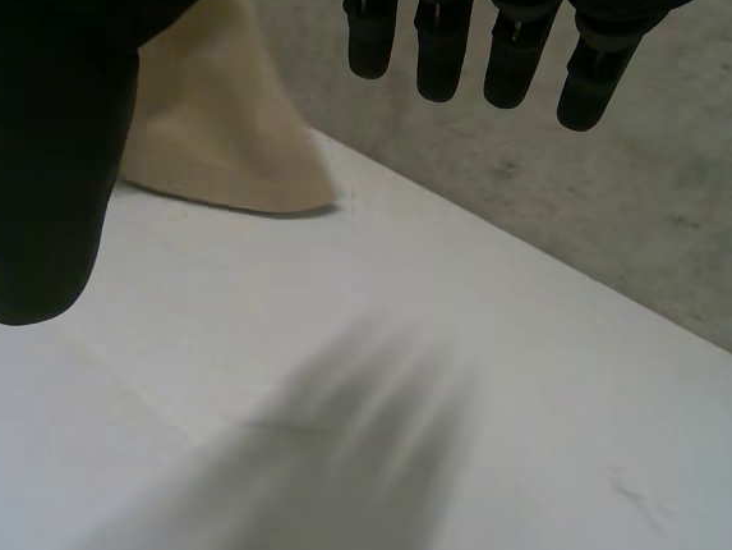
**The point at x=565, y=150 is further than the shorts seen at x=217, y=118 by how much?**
about 20.6 cm

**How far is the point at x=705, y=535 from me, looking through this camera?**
about 29.2 cm

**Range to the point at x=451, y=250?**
about 54.2 cm

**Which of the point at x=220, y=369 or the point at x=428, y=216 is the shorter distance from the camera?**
the point at x=220, y=369

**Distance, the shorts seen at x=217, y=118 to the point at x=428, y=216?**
about 28.0 cm

